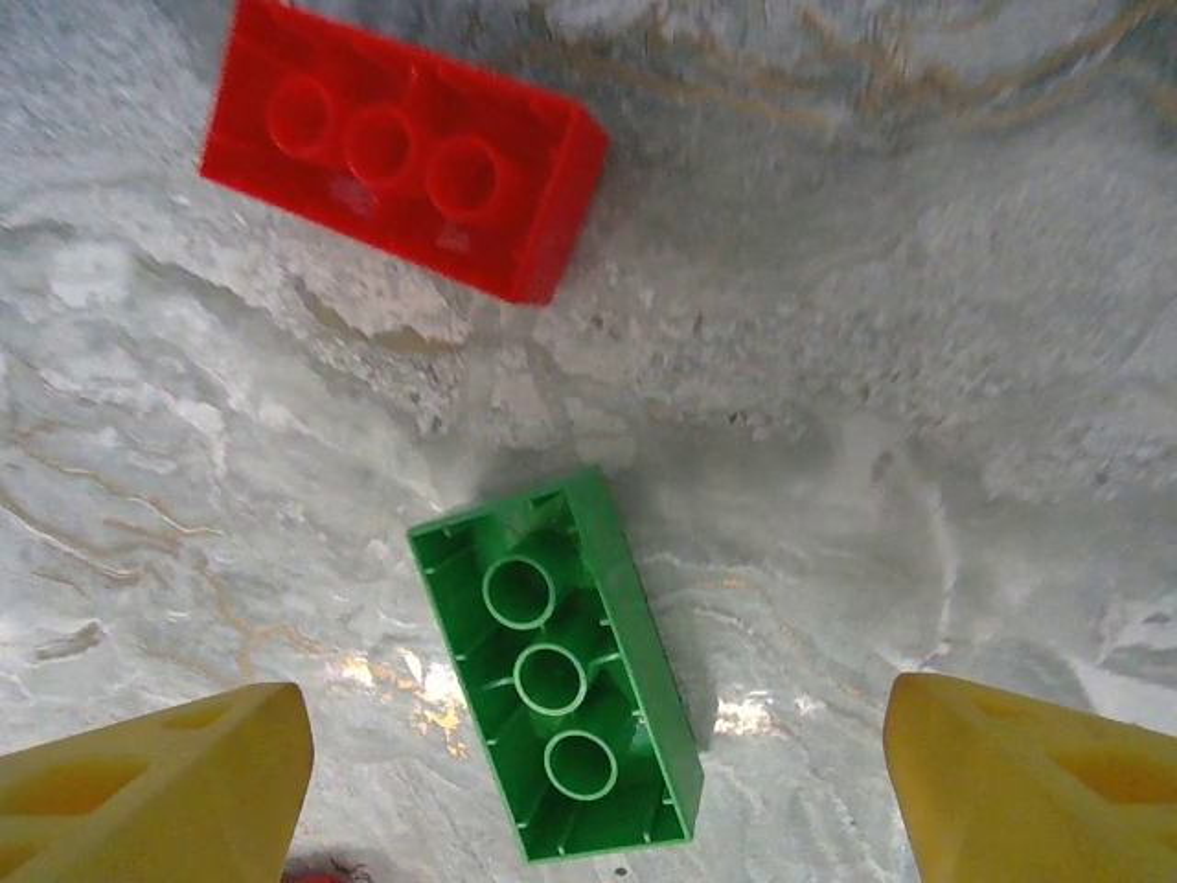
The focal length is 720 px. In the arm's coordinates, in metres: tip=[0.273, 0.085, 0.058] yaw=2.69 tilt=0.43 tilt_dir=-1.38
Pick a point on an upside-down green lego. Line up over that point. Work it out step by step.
Upside-down green lego: at (561, 679)
Where the gripper would land: (649, 623)
Error right in the image ≈ -0.016 m
Error up in the image ≈ -0.011 m
Image right, in the arm's axes = (cos(yaw), sin(yaw)) = (cos(2.69), sin(2.69)) = (-0.900, 0.436)
Image up, in the arm's axes = (-sin(yaw), cos(yaw)) = (-0.436, -0.900)
Move = error right * image right + error up * image up = -0.016 * (-0.900, 0.436) + (-0.011) * (-0.436, -0.900) = (0.019, 0.003) m
New position = tip + move = (0.273, 0.085) + (0.019, 0.003) = (0.292, 0.088) m
Length of the move = sqrt(0.019^2 + 0.003^2) = 0.019 m
Lined up before the move (within 0.02 m)? 0.019 < 0.02, so yes
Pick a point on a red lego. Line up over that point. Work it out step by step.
Red lego: at (396, 146)
Where the gripper would land: (649, 623)
Error right in the image ≈ -0.040 m
Error up in the image ≈ 0.082 m
Image right, in the arm's axes = (cos(yaw), sin(yaw)) = (cos(2.69), sin(2.69)) = (-0.900, 0.436)
Image up, in the arm's axes = (-sin(yaw), cos(yaw)) = (-0.436, -0.900)
Move = error right * image right + error up * image up = -0.040 * (-0.900, 0.436) + 0.082 * (-0.436, -0.900) = (0.000, -0.091) m
New position = tip + move = (0.273, 0.085) + (0.000, -0.091) = (0.273, -0.006) m
Length of the move = sqrt(0.000^2 + (-0.091)^2) = 0.091 m
Lined up before the move (within 0.02 m)? 0.091 >= 0.02, so no
